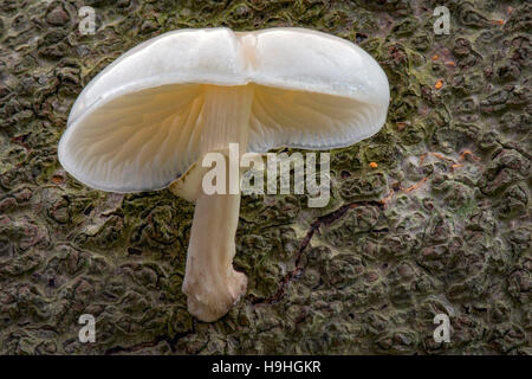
What's the camera's distance to the mushroom (millimeters)? Number only.
Answer: 141
What is the true 3D distance from the base of mushroom stem at (219, 302) to the mushroom at (214, 115) (millimeters)? Number only.
Answer: 34
Give the depth of the base of mushroom stem at (219, 302) relative to the camera. Measure in millimeters. Number only.
Answer: 149
Estimate the distance from the camera to the mushroom stem at (216, 211). Measure in millimeters. Number only.
Answer: 144
How far away from the viewer does the spot at pixel (513, 5) sit (millimeters)? Number only.
Answer: 174
How far into the scene is the spot at pixel (518, 185), counting from the camera (millimeters)? Number only.
Answer: 158
Tell me the distance between the mushroom stem at (216, 211) and the spot at pixel (518, 185). Measure in millimeters. Number only.
Answer: 59
